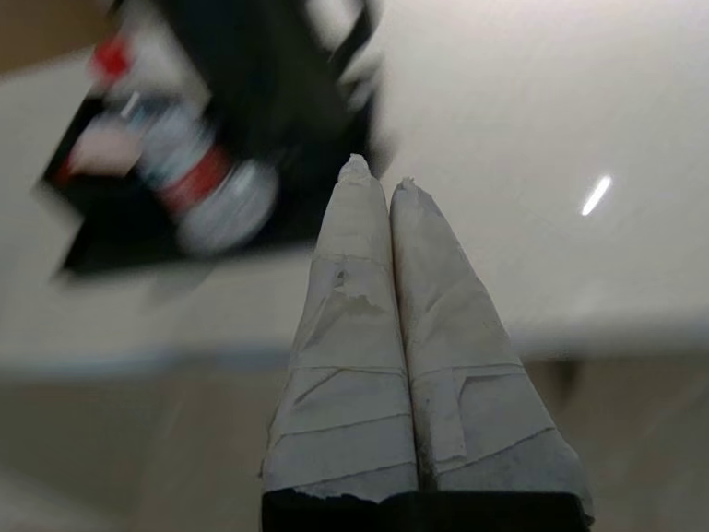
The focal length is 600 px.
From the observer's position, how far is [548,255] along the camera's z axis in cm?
45.7

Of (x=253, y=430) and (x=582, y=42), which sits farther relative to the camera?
(x=253, y=430)

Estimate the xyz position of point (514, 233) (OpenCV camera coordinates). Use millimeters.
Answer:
(128, -26, 482)

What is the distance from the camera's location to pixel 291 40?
48.7 cm

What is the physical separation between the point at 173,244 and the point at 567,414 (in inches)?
36.38

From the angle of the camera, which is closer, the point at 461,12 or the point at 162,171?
the point at 162,171

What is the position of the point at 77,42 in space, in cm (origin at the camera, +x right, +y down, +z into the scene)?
(-127.0, -102.5, 263.9)

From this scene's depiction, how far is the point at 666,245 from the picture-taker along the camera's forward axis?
1.405 feet

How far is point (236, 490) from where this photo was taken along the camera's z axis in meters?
1.376

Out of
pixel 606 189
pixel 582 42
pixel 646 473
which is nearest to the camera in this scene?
pixel 606 189

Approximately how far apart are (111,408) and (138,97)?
1140mm

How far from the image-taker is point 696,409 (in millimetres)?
1142

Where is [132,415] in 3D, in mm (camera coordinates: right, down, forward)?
(-552, 370, 1471)

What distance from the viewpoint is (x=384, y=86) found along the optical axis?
0.668 meters

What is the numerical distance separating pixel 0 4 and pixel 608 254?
2667mm

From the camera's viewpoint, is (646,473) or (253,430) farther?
(253,430)

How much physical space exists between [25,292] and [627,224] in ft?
1.952

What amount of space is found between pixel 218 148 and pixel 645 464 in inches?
39.64

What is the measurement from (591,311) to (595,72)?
26.6cm

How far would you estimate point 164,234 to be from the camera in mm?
618

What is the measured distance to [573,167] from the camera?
50.2 cm

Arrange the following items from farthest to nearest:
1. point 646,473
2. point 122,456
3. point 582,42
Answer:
point 122,456 → point 646,473 → point 582,42

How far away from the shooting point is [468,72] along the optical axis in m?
0.626
